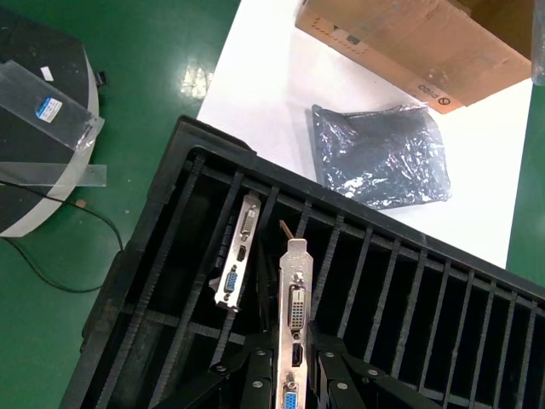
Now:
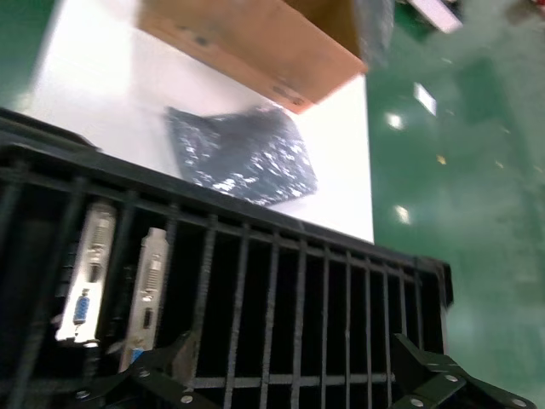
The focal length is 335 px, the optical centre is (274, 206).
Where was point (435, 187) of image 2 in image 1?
out of view
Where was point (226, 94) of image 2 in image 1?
[368, 90]
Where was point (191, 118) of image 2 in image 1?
[332, 114]
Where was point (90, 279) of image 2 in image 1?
[238, 258]
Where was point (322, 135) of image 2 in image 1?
[466, 138]
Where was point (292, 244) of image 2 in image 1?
[411, 254]
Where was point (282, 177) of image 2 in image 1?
[412, 180]
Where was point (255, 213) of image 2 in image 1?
[380, 221]
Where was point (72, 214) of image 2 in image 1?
[230, 202]
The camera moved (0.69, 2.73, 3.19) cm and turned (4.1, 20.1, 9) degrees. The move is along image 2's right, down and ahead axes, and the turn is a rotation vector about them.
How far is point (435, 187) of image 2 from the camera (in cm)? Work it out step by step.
Match in image 1: out of view, so can't triangulate
Depth ≈ 250.5 cm
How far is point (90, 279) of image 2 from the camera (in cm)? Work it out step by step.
Match in image 1: (238, 258)
Lens distortion: small
Without the rotation = (238, 258) rotated by (-4.1, -20.1, -9) degrees = (120, 305)
Shift in x = 120 - 90 = 30 px
Pixels from centre = 120 - 274 = -154 px
Depth = (focal length × move right - pixels from centre × move ahead) / shift = (335 × 0.69 - (-154) × 3.19) / 30 = (231.15 - (-491.26)) / 30 = 722.41 / 30 = 24.1 cm
